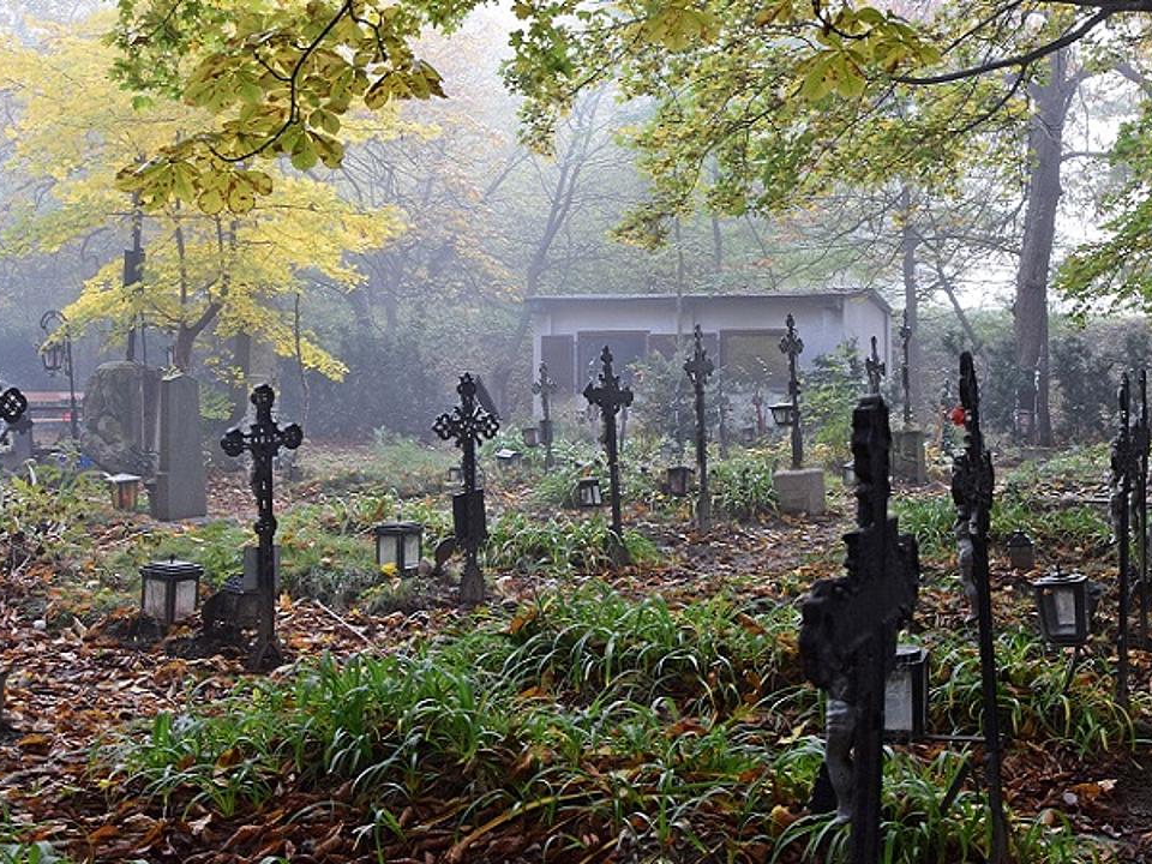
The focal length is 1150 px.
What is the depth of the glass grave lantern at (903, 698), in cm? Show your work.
Opposite edges: (908, 644), (904, 739)
Physical size ≈ 29.0 cm
Size in pixels = √((908 − 904)² + (739 − 644)²) = 95 px
Depth = focal length × physical size / size in pixels = 1150 × 29.0 / 95 = 351.1 cm
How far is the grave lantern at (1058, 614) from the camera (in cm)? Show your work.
Opposite edges: (1061, 573), (1061, 646)
Physical size ≈ 31.3 cm
Size in pixels = 646 − 573 = 73 px
Depth = focal length × physical size / size in pixels = 1150 × 31.3 / 73 = 493.1 cm
